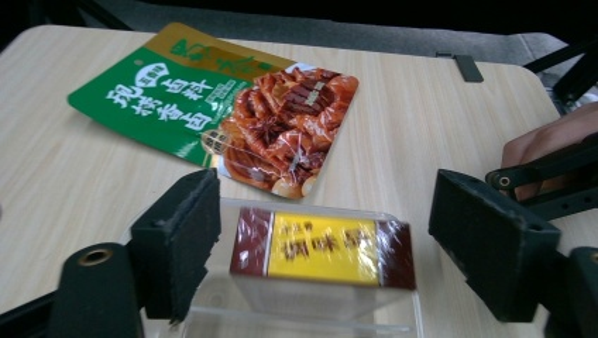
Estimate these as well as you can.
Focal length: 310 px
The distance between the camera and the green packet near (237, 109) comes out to 29.0 centimeters.
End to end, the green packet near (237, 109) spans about 23.3 centimeters.
